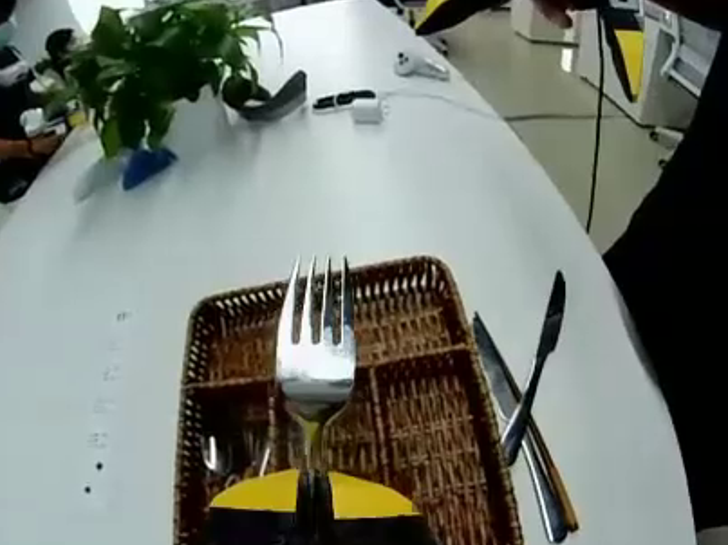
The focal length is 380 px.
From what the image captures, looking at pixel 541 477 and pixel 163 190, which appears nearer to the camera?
pixel 541 477

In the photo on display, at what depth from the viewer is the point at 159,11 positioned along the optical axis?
16.91 inches

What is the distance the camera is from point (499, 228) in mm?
439

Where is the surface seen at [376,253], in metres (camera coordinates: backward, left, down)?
(-0.435, -0.015, -0.021)

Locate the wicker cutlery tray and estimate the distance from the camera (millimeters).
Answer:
(441, 415), 305 millimeters

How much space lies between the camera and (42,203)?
0.684m

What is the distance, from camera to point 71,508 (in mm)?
261

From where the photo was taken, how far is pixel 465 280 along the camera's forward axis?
0.398 meters

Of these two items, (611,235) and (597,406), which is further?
(611,235)

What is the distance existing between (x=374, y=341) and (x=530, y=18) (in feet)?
11.170

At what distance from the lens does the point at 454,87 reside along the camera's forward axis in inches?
26.89

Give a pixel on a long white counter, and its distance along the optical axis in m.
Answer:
(441, 199), 0.479 m

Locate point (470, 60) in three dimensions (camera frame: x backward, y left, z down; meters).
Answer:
(-2.444, -0.826, -1.563)

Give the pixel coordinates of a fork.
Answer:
(317, 343)

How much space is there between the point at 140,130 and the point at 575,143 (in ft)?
6.478

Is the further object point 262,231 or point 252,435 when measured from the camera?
point 262,231

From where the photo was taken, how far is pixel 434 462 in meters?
0.280

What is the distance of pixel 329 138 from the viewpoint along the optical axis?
0.605 metres

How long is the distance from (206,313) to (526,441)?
328 millimetres

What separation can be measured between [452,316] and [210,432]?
0.801 feet
